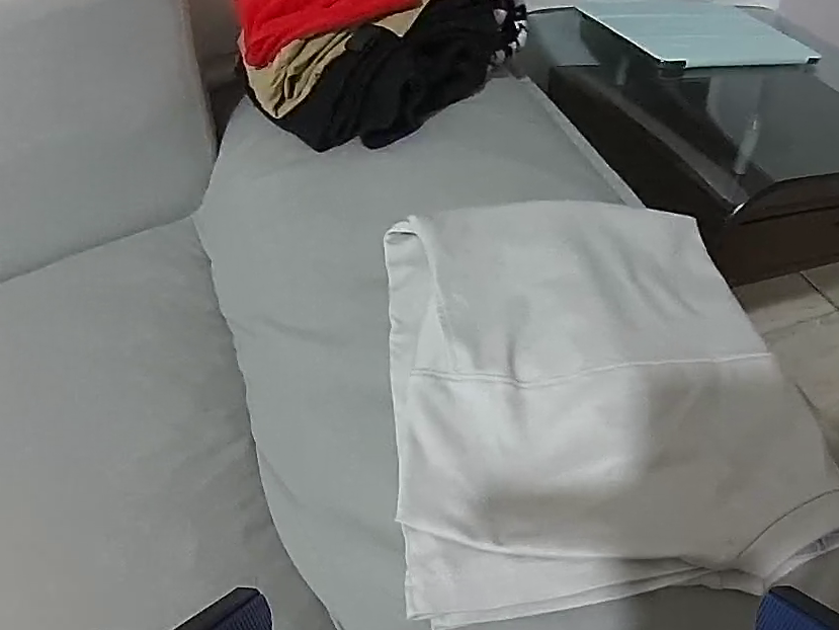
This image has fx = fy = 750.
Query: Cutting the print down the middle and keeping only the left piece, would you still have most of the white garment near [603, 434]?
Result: no
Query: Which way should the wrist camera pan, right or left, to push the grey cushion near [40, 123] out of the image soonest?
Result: right
